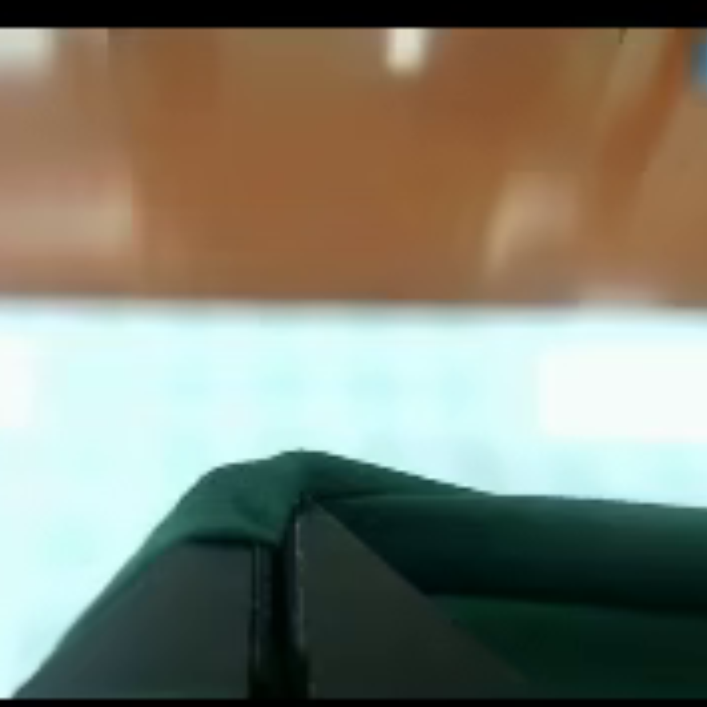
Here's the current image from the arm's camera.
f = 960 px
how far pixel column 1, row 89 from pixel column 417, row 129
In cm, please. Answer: 45.3 cm
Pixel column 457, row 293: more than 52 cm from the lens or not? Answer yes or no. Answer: Yes
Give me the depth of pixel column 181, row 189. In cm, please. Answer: 95.2 cm
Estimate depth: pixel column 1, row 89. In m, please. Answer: 1.031 m
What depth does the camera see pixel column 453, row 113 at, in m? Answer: 1.056 m
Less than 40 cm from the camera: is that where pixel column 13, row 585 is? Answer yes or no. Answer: No
